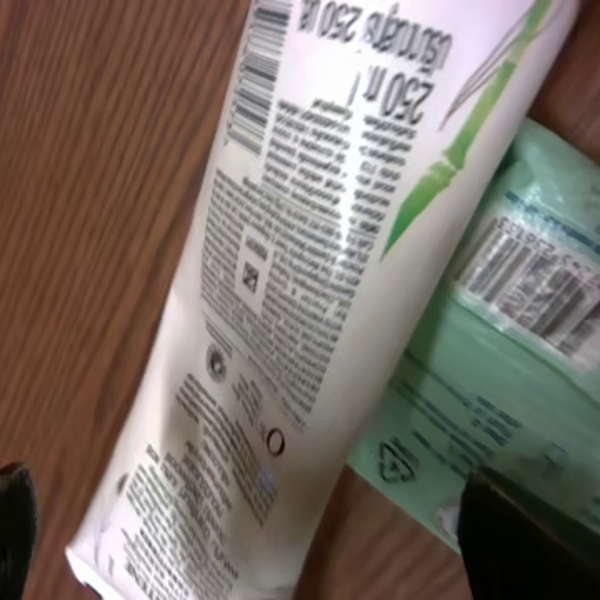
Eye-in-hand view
Measured at the fingertips, my distance to the printed barcode at pixel <552, 292> is 6.9 cm.
Seen from the wrist camera, the teal packet is offset from the fingertips by 6.5 cm right.
The fingertips would draw level with the teal packet after a forward move of 1.4 cm.
The vertical component of the teal packet's offset from the gripper axis, in the wrist image, is 1.5 cm up.
